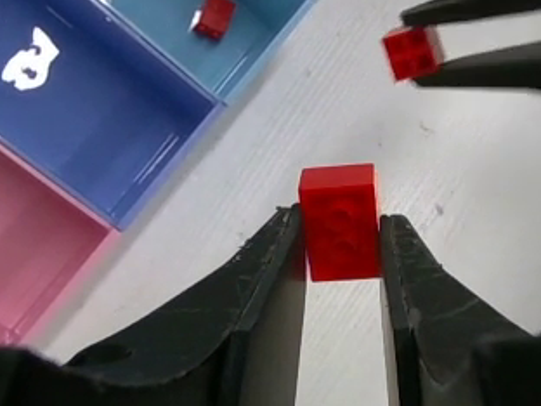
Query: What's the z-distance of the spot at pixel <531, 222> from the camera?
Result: 0.460 metres
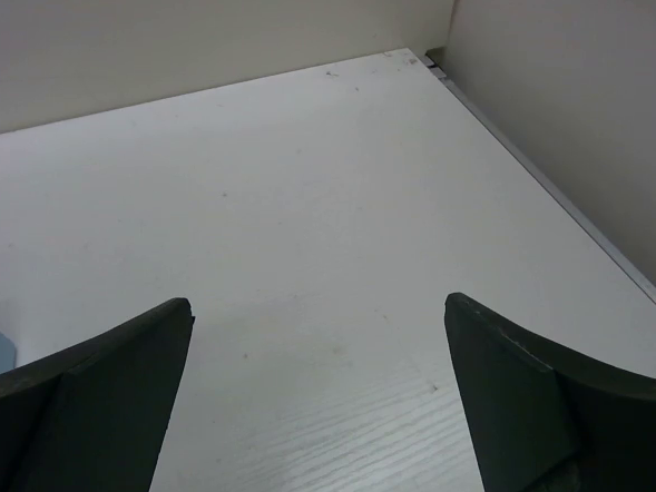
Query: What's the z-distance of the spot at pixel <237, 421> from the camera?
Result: 0.265 metres
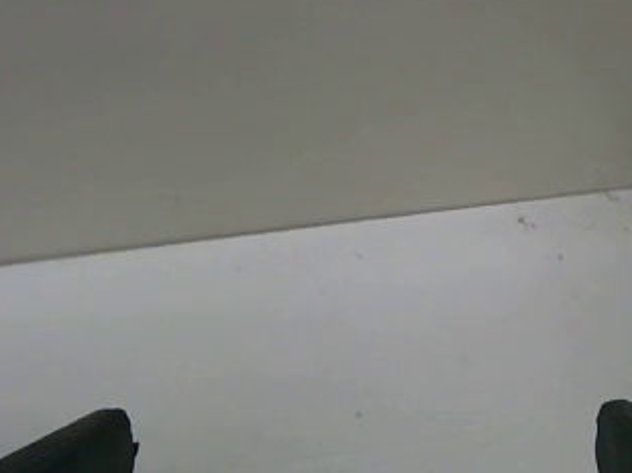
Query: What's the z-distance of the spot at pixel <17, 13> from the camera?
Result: 0.472 metres
